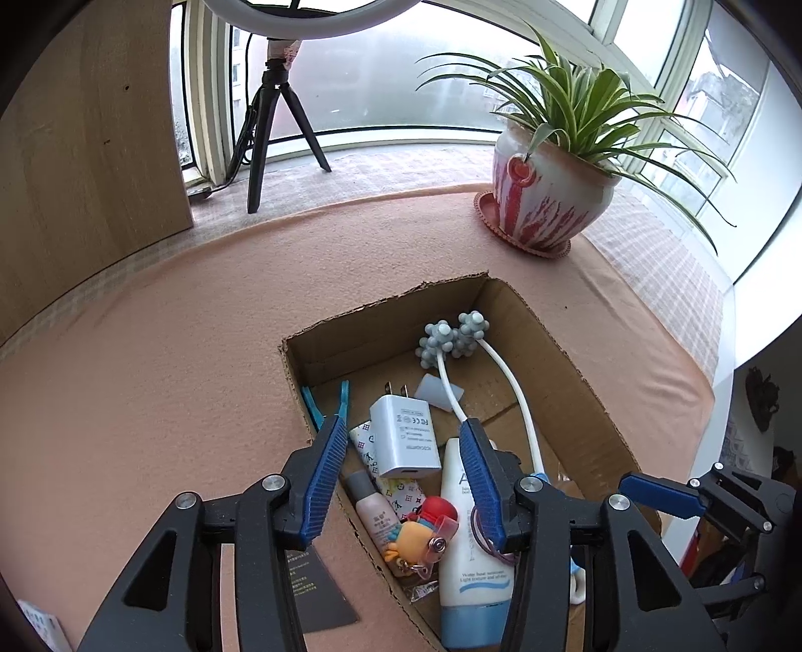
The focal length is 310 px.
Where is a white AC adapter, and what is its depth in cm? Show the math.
Position in the image: (402, 426)
Opposite edges: (374, 435), (433, 425)
Span in pixels = √((433 - 374)² + (435 - 425)²) = 60 px
Physical span ≈ 3.6 cm
Depth = focal length · physical span / span in pixels = 310 · 3.6 / 60 = 18.6 cm
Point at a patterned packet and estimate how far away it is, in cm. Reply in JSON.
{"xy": [402, 492], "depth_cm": 17.3}
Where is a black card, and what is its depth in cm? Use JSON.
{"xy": [313, 598], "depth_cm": 13.8}
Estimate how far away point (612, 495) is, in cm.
6.5
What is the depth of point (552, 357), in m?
0.204
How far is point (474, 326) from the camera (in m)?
0.210
